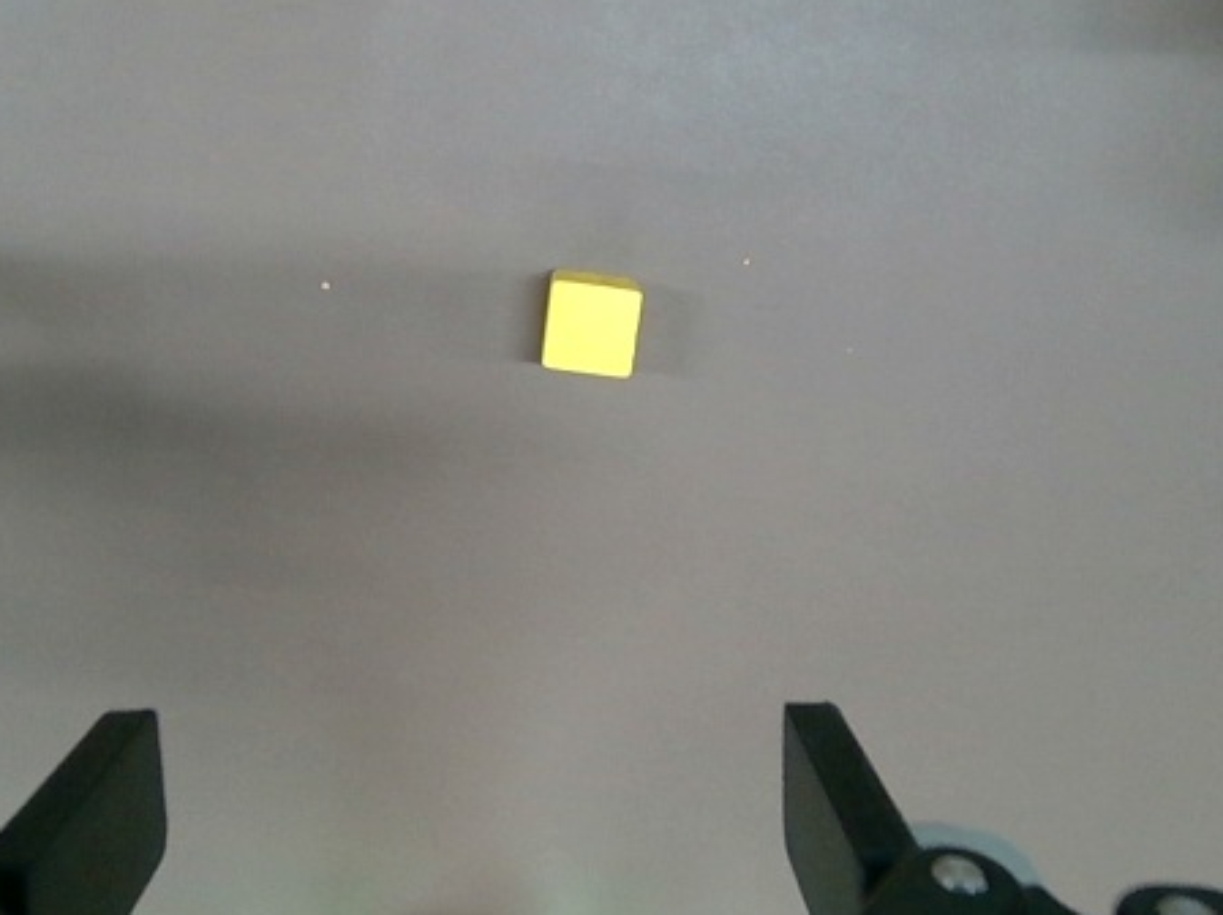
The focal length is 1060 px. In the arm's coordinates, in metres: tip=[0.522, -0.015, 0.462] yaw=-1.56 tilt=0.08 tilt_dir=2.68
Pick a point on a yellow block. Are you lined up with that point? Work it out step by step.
Yellow block: pixel (595, 309)
Where the gripper would land: (545, 297)
Offset right in the image ~ 0.028 m
Offset up in the image ~ 0.001 m
Image right, in the arm's axes = (cos(yaw), sin(yaw)) = (cos(-1.56), sin(-1.56)) = (0.011, -1.000)
Image up, in the arm's axes = (-sin(yaw), cos(yaw)) = (1.000, 0.011)
Move = offset right * image right + offset up * image up = 0.028 * (0.011, -1.000) + 0.001 * (1.000, 0.011) = (0.001, -0.028) m
New position = tip + move = (0.522, -0.015) + (0.001, -0.028) = (0.523, -0.043) m
Length of the move = sqrt(0.001**2 + (-0.028)**2) = 0.028 m
Lined up (within 0.02 m)? 0.028 >= 0.02, so no
